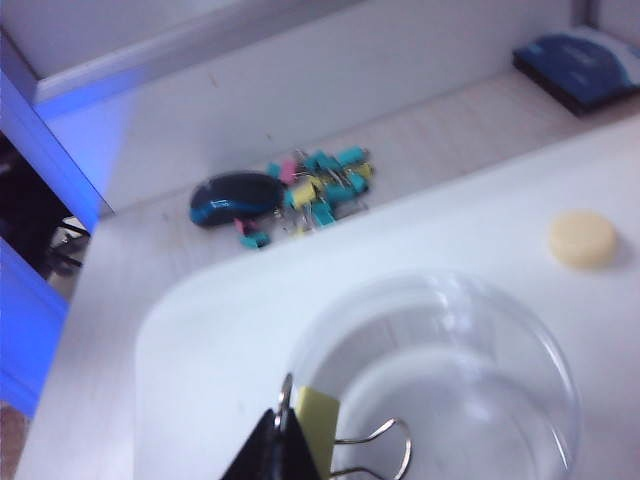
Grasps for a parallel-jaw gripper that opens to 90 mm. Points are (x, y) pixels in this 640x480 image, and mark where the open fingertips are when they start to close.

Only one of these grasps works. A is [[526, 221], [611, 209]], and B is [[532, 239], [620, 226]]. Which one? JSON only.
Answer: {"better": "B", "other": "slips"}

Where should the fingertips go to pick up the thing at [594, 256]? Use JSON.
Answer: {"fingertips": [[526, 238], [638, 247]]}

